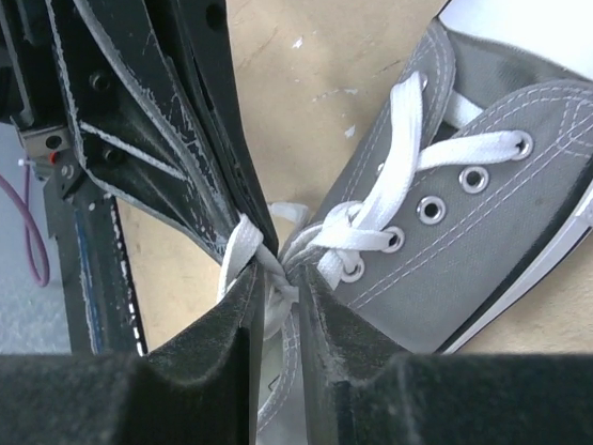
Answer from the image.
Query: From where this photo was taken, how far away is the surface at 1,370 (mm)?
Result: 33 millimetres
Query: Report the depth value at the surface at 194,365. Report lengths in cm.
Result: 7.1 centimetres
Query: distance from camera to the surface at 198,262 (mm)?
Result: 320 millimetres
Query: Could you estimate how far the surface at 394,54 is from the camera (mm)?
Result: 228 millimetres
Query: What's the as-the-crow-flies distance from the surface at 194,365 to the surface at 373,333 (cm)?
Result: 3.6 centimetres
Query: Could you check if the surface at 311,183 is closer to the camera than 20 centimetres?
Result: no
